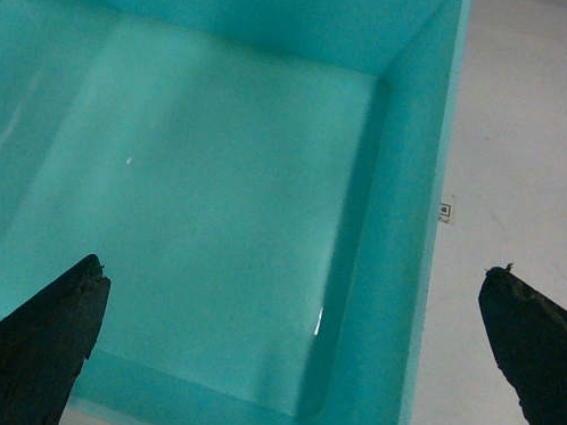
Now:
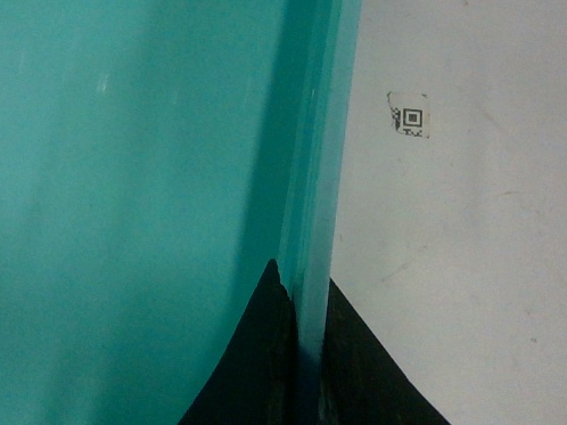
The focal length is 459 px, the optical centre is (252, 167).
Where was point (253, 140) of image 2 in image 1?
[334, 206]
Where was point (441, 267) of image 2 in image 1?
[453, 313]
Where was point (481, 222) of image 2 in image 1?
hidden
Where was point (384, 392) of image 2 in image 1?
on the gripper
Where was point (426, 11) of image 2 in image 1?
[459, 138]
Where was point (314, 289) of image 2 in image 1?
on the gripper
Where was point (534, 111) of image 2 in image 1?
[526, 218]
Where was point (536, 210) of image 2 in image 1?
hidden
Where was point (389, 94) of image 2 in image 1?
hidden
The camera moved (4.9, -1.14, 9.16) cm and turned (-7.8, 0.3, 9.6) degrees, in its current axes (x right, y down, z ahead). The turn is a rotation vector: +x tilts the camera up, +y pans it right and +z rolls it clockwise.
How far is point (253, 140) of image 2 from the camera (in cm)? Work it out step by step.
Match in image 1: (334, 206)
Lens distortion: small
Corrected for the turn = (334, 206) rotated by (7.8, -0.3, -9.6) degrees = (332, 130)
Disparity in x = 332 - 253 = 79 px
Pixels from centre = 332 - 252 = 80 px
Depth = (focal length * move right - pixels from centre * move ahead) / disparity = (459 * 4.9 - 80 * 9.16) / 79 = (2249.1 - 732.8) / 79 = 1516.3 / 79 = 19.2 cm
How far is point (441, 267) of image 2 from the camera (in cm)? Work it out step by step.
Match in image 1: (453, 313)
Lens distortion: small
Corrected for the turn = (453, 313) rotated by (7.8, -0.3, -9.6) degrees = (460, 213)
Disparity in y = 213 - 267 = -54 px
Pixels from centre = 213 - 167 = 46 px
Depth = (focal length * move down - pixels from centre * move ahead) / disparity = (459 * (-1.14) - 46 * 9.16) / (-54) = (-523.26 - 421.36) / (-54) = -944.62 / (-54) = 17.5 cm
